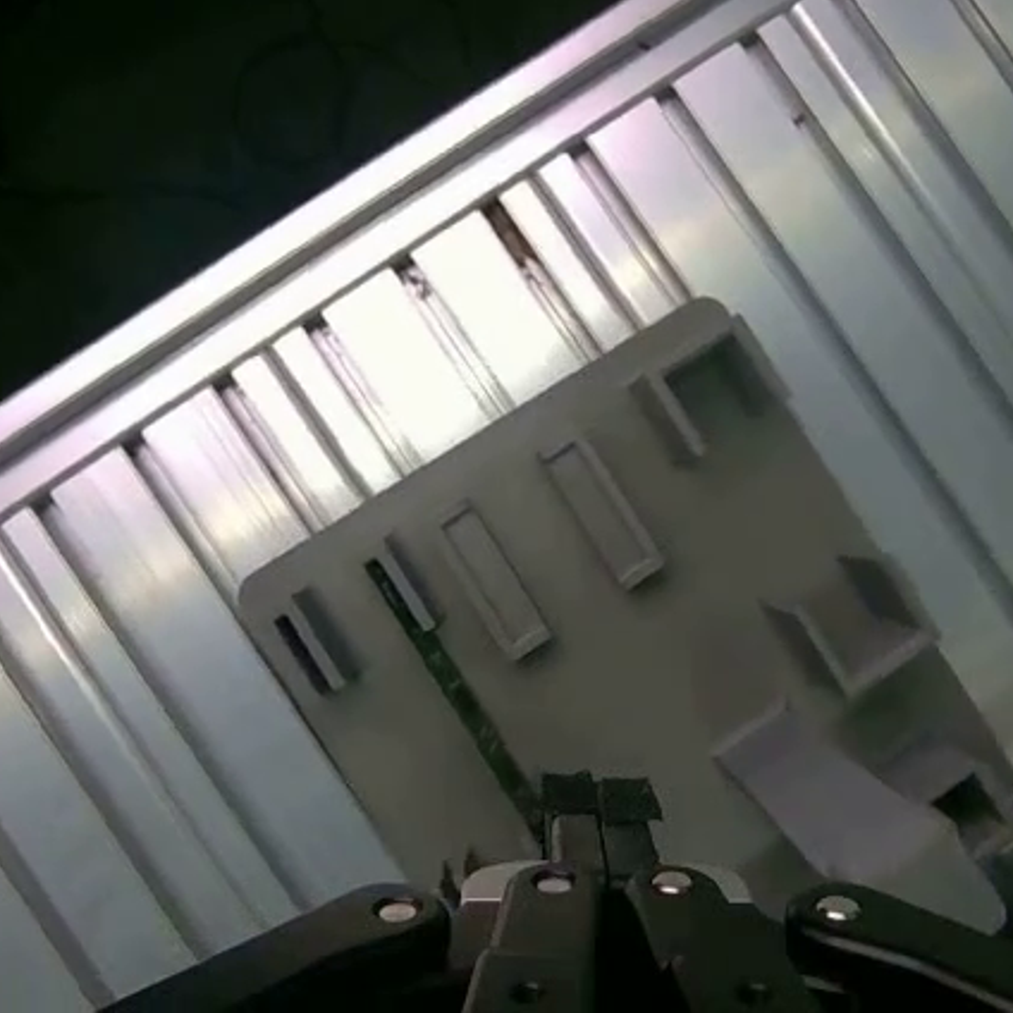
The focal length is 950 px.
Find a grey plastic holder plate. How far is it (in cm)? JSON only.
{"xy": [603, 553], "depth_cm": 33.5}
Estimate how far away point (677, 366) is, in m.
0.311
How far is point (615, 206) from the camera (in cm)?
35.9
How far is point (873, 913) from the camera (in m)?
0.111
